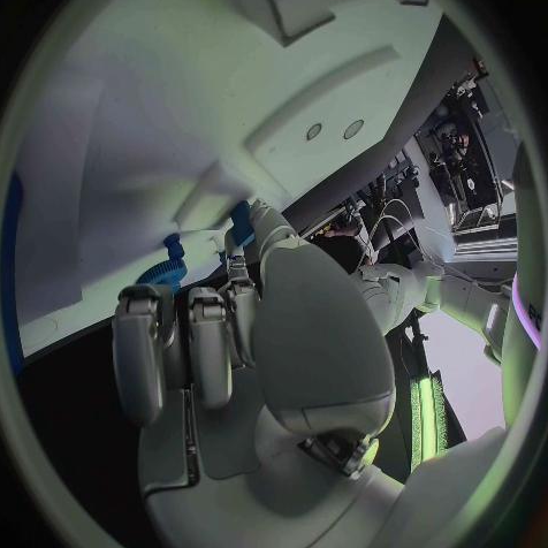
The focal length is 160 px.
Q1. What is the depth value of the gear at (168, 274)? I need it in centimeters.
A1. 14.2 cm.

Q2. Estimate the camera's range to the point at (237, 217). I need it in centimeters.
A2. 13.0 cm.

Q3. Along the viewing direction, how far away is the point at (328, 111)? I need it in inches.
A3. 2.9 in.

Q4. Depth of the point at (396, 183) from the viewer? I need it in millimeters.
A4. 986 mm.

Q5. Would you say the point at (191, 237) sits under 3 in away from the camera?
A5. No.

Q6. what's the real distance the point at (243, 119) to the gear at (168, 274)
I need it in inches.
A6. 5.5 in.

